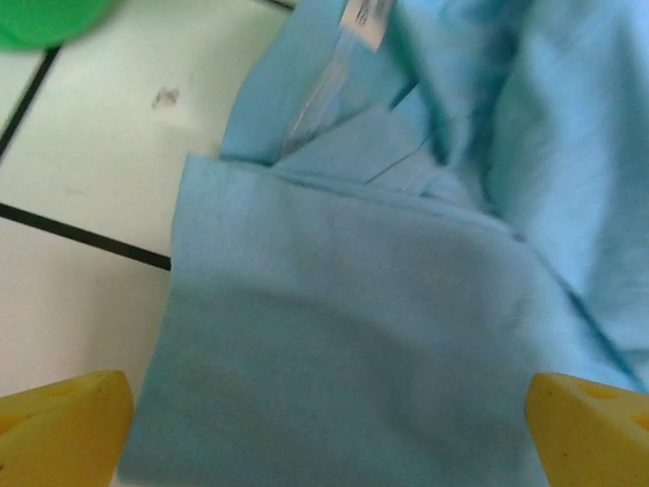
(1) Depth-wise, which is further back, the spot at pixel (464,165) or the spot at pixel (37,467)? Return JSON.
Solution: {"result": "spot at pixel (464,165)"}
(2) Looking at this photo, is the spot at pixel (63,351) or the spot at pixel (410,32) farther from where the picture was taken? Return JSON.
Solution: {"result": "spot at pixel (410,32)"}
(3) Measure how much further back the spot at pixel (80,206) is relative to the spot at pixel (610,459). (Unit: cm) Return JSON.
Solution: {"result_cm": 5.1}
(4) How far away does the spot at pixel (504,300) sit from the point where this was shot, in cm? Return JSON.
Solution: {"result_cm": 11.3}
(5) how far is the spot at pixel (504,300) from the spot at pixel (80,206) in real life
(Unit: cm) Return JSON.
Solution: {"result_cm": 12.7}
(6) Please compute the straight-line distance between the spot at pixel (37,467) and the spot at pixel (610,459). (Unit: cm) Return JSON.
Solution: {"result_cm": 9.7}
